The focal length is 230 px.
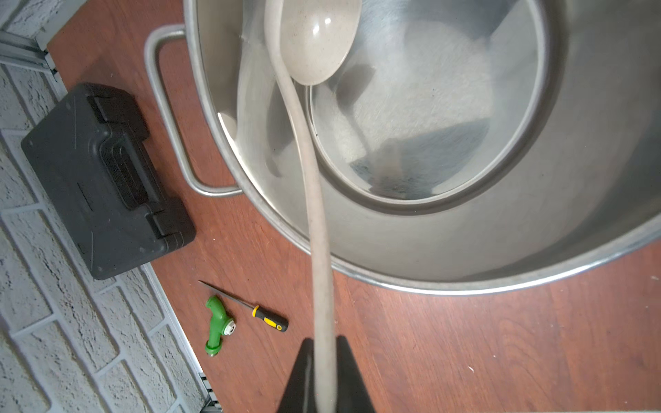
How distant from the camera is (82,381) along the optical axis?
1.171ft

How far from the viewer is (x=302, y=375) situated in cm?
7.1

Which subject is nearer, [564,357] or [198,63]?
[198,63]

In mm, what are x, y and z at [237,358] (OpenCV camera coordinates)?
(-159, 247, 419)

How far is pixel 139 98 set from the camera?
1.138 ft

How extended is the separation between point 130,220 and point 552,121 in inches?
19.39

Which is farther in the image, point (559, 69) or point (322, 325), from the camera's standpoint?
point (559, 69)

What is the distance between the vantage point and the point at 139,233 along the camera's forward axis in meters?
0.320

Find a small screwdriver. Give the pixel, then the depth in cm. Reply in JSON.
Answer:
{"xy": [267, 316], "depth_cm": 36.5}

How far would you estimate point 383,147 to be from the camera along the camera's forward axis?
267mm

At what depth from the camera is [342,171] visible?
0.286 metres

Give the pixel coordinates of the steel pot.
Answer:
(464,250)

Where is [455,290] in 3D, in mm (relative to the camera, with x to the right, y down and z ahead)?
(70, 40, 124)

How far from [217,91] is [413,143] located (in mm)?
201

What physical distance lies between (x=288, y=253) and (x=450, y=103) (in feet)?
0.875

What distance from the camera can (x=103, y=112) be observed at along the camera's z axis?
11.77 inches

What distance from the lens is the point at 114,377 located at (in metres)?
0.392

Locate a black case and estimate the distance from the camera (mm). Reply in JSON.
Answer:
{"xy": [104, 178], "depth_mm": 313}

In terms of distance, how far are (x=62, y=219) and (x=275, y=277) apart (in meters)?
0.340

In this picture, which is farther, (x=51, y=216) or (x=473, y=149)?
(x=51, y=216)
